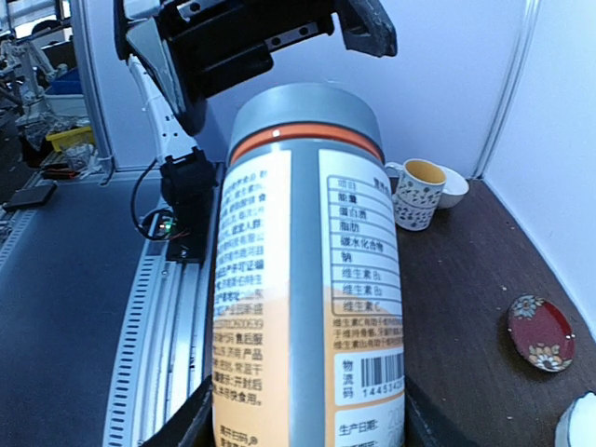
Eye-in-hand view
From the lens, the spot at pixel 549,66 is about 0.524 meters away.
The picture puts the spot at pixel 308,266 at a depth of 0.065 meters.
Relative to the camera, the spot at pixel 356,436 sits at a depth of 0.055 meters.
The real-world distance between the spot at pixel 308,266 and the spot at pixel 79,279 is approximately 0.552 meters.
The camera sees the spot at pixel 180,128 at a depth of 0.452 meters.
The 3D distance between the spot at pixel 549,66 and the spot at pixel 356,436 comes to 0.847 meters.
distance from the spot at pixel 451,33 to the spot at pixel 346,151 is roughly 0.731 meters
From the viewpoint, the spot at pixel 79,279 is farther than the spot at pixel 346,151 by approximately 0.372 meters.
